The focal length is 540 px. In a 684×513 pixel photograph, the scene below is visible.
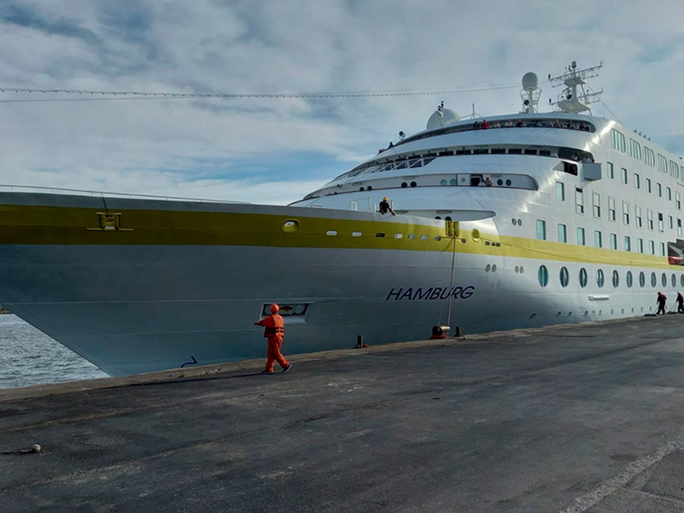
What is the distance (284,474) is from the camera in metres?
4.62

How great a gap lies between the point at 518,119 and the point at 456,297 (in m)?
12.6

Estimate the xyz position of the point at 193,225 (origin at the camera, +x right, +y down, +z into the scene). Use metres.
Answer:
(-2.92, -0.61, 10.75)

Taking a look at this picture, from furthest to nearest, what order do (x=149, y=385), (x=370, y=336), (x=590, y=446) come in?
(x=370, y=336), (x=149, y=385), (x=590, y=446)

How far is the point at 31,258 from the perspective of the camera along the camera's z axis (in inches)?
394

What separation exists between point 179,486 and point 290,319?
7.90 meters

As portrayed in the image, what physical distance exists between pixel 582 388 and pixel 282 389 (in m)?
4.53

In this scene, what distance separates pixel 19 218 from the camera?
9827 millimetres

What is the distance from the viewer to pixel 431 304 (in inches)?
573

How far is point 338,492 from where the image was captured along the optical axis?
13.7 feet

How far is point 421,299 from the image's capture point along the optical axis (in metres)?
14.3

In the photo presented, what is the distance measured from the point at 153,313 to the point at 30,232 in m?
2.65

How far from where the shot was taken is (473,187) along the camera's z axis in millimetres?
17390

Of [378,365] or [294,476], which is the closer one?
[294,476]

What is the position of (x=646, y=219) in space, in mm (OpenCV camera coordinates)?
(15893, -1909, 27700)

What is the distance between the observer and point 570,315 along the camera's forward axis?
1968 centimetres

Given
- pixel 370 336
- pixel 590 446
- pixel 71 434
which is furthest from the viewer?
pixel 370 336

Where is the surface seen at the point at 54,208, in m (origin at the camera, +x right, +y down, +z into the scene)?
(-5.22, -0.86, 9.98)

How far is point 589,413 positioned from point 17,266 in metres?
9.74

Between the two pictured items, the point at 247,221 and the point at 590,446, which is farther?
the point at 247,221

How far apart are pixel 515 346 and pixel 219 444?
961cm

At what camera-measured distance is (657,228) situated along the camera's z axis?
29031mm

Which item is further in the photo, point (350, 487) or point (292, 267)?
point (292, 267)
